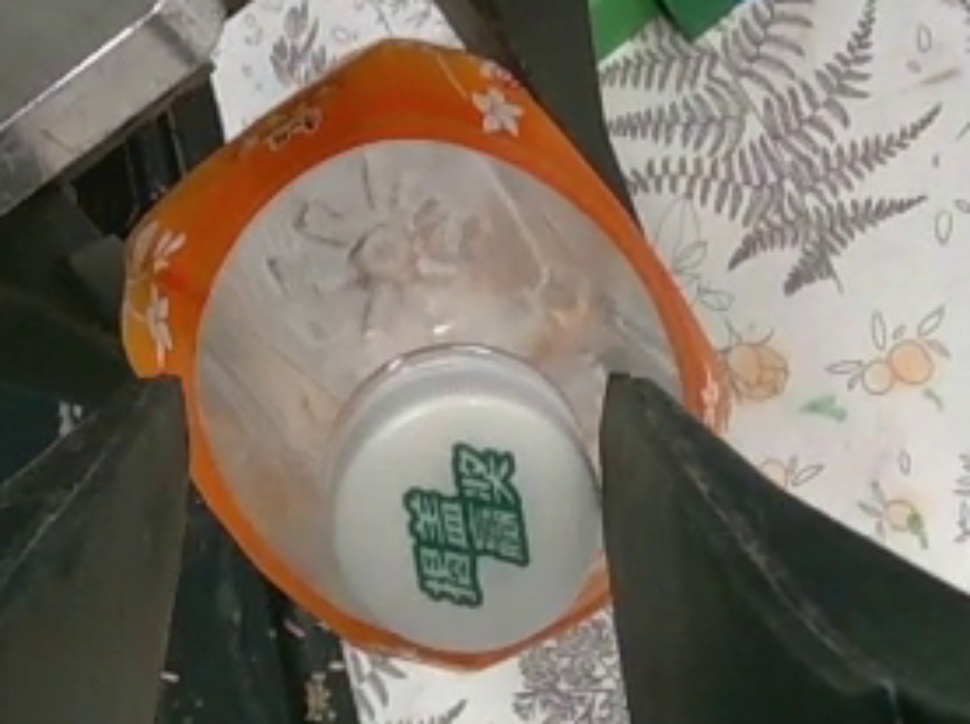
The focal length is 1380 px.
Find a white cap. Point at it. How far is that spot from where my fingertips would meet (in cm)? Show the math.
Where the fingertips would meet: pixel (394, 405), depth: about 14.9 cm
White cap: pixel (463, 484), depth: about 14.7 cm
Forward = object depth - fingertip depth = 14.7 - 14.9 = -0.2 cm
Right of the fingertips: about 0.7 cm
Down from the fingertips: about 0.8 cm
Distance = sqrt(forward^2 + right^2 + down^2) = sqrt((-0.2)^2 + 0.7^2 + 0.8^2) = 1.1 cm
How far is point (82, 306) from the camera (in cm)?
21.4
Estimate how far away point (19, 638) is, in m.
0.083
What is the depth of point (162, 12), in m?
0.127
